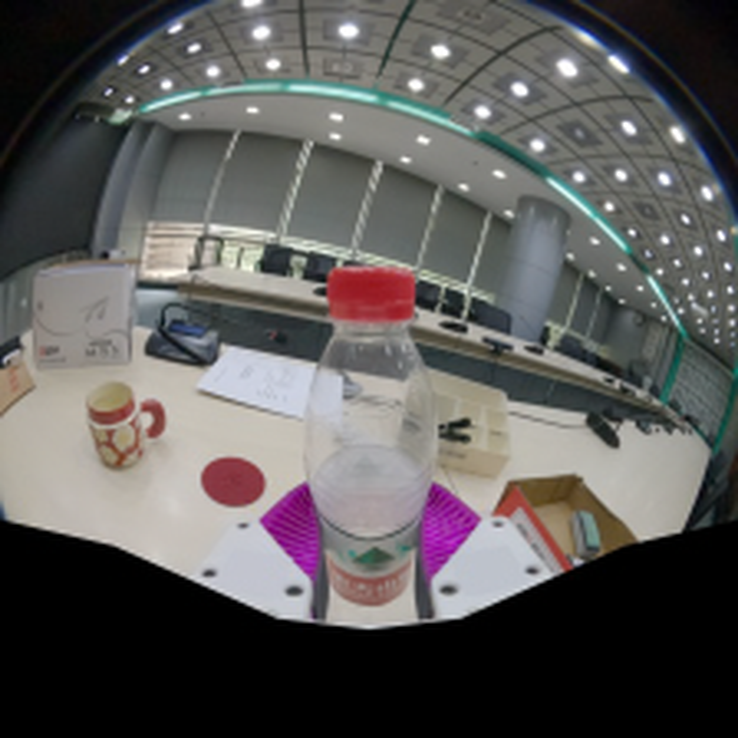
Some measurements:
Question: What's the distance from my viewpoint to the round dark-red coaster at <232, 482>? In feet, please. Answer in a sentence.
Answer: The depth of the round dark-red coaster at <232, 482> is 1.1ft.

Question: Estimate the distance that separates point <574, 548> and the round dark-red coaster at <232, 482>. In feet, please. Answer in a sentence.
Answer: The distance from point <574, 548> to the round dark-red coaster at <232, 482> is 1.8ft.

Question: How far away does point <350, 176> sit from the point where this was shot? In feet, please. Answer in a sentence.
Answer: The range from the camera to point <350, 176> is 13.9ft.

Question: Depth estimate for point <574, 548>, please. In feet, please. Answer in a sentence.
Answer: The estimated depth of point <574, 548> from the camera is 1.0ft.

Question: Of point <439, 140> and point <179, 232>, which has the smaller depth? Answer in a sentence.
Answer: Between point <439, 140> and point <179, 232>, the one closer to the camera is point <439, 140>.

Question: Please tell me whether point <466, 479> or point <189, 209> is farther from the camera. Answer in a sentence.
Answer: Comparing point <189, 209> and point <466, 479>, the more distant object is point <189, 209>.

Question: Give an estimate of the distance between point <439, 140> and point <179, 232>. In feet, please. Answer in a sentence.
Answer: As the crow flies, point <439, 140> to point <179, 232> is 14.0ft.

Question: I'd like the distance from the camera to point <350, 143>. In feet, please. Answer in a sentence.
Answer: Point <350, 143> has a depth from the camera of 11.7ft.

